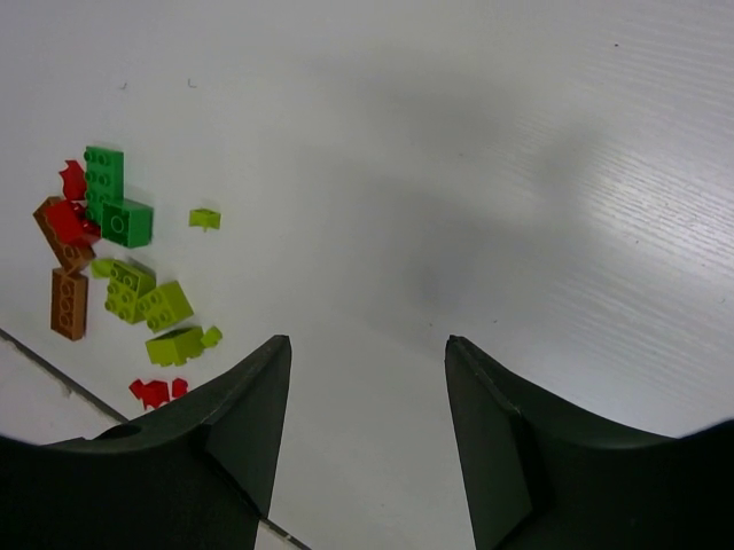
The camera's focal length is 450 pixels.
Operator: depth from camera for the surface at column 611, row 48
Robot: ~22.7cm
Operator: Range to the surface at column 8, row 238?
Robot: ~44.1cm
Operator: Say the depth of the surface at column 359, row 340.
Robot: ~32.0cm
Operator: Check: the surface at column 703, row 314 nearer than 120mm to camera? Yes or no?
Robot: No
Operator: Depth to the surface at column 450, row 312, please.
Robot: ~29.0cm
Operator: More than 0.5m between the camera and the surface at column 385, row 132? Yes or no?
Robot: No
